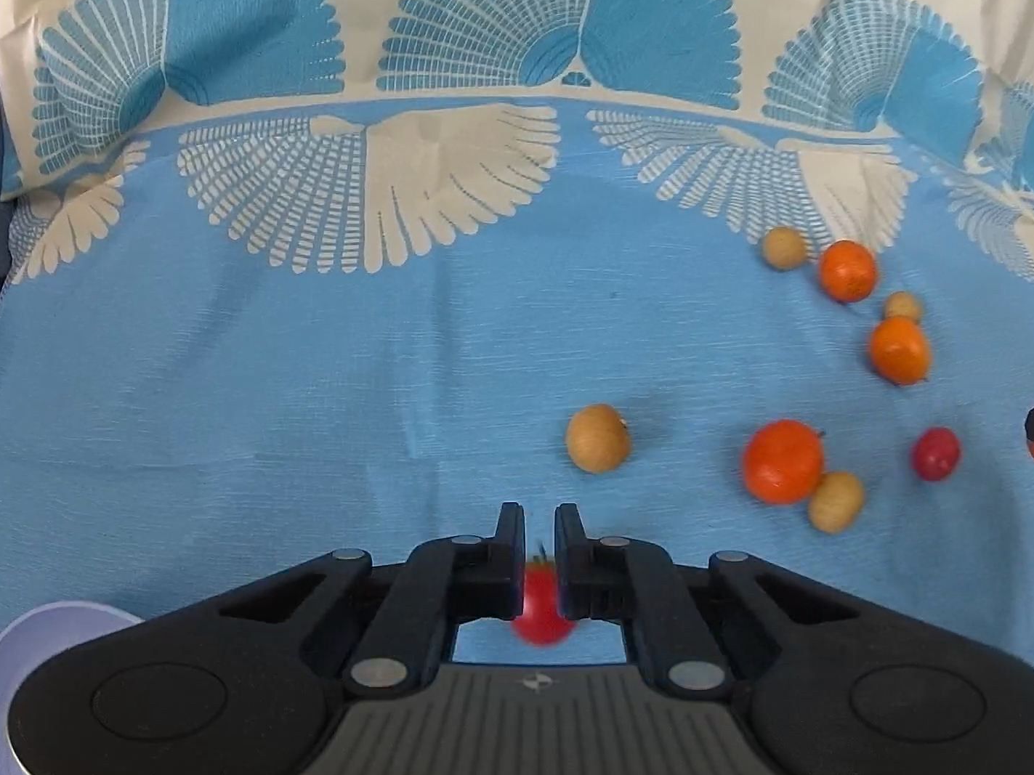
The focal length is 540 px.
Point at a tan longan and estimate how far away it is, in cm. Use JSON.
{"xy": [597, 438], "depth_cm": 21.4}
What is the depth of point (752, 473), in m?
0.22
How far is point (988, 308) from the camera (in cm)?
30.4
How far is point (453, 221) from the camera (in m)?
0.29
